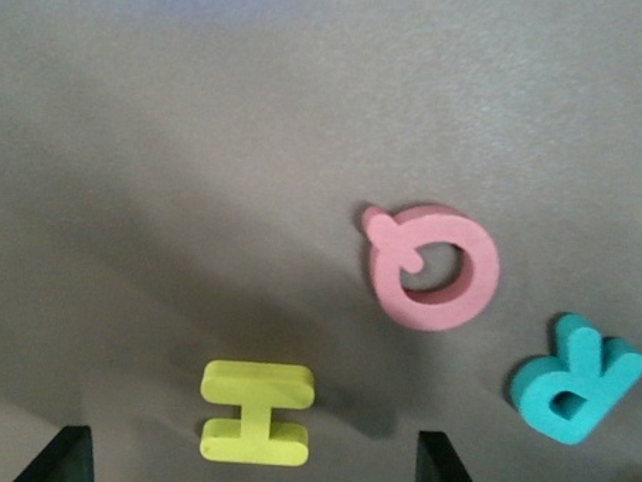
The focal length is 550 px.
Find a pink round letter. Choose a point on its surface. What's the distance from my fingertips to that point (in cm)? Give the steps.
Where the fingertips would meet: pixel (256, 457), depth ≈ 16.4 cm
Pink round letter: pixel (397, 237), depth ≈ 13.7 cm
Ahead = object depth - fingertip depth = 13.7 - 16.4 = -2.7 cm
Right of the fingertips ≈ 3.7 cm
Down from the fingertips ≈ -6.5 cm
Total distance = √(ahead² + right² + down²) = √((-2.7)² + 3.7² + (-6.5)²) = 8.0 cm
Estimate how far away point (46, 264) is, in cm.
14.6
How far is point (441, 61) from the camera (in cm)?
12.9
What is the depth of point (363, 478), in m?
0.172
